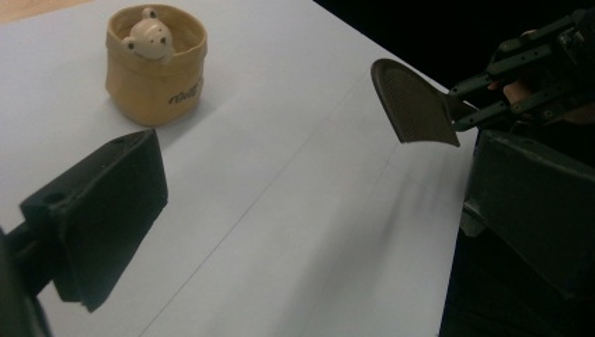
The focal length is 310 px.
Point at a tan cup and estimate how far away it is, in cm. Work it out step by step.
Position in the image: (153, 89)
Endpoints: (107, 65), (202, 65)
Size in pixels = 202 − 107 = 95 px
Actual size ≈ 7.7 cm
Depth = focal length × actual size ÷ size in pixels = 310 × 7.7 ÷ 95 = 25.1 cm
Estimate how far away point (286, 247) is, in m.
0.266
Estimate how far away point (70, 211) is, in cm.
5.4
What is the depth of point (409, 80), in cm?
18.0
